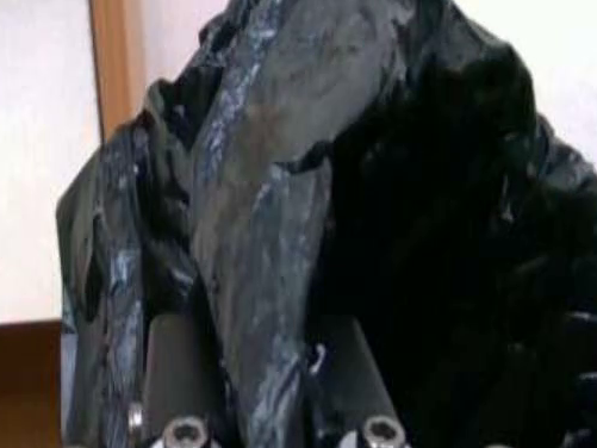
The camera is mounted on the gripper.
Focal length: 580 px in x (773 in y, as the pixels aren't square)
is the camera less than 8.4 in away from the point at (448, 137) yes
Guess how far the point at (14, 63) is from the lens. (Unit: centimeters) About 20.2 cm from the camera.
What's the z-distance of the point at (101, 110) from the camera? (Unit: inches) That's 8.8 in.
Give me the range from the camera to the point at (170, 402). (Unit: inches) Its depth is about 4.0 in.
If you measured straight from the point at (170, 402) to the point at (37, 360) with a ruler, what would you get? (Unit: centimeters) The distance is about 49.6 cm.
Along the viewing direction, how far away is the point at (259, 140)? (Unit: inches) It's about 4.4 in away.
